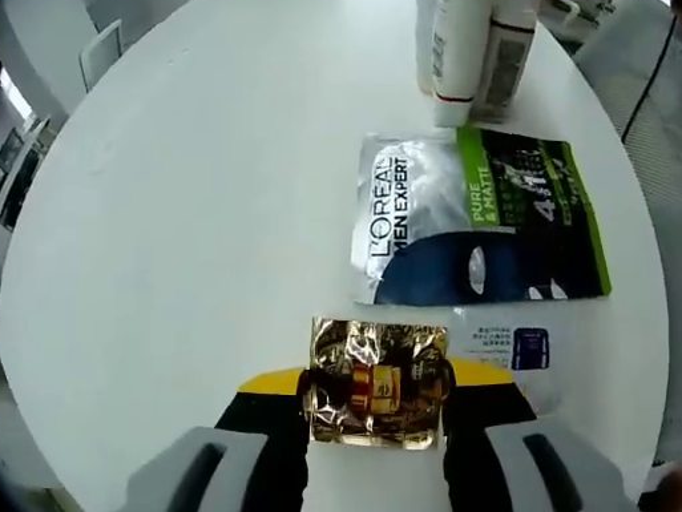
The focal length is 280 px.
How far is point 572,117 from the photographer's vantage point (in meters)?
0.157

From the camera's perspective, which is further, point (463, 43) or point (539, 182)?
point (539, 182)

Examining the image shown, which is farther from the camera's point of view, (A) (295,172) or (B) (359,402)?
(A) (295,172)

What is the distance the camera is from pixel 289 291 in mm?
148

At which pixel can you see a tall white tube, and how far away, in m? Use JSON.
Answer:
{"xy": [457, 9], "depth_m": 0.084}

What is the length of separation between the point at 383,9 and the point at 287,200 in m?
0.325

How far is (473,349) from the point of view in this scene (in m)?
0.119

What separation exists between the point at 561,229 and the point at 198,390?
234mm

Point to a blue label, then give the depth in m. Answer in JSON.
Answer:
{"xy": [531, 347], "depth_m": 0.113}

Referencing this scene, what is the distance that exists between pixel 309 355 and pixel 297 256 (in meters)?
0.054

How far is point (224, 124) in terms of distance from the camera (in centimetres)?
21.5

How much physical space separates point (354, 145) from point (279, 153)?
0.053 m

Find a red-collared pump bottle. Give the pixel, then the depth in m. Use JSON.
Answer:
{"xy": [511, 44], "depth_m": 0.103}

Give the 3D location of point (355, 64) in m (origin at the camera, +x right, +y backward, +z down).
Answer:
(0.010, -0.216, -0.176)

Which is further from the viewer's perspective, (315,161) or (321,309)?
(315,161)

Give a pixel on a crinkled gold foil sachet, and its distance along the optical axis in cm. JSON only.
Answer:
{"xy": [376, 366], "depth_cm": 11.5}

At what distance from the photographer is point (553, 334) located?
0.112 meters

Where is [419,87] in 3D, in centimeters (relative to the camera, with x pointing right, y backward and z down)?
(6.1, -19.0, -13.5)

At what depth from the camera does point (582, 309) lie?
0.112 meters

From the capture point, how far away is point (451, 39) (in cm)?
10.3

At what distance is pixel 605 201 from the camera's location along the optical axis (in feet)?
0.421

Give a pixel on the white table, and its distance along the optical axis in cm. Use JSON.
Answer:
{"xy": [190, 196], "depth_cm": 18.9}
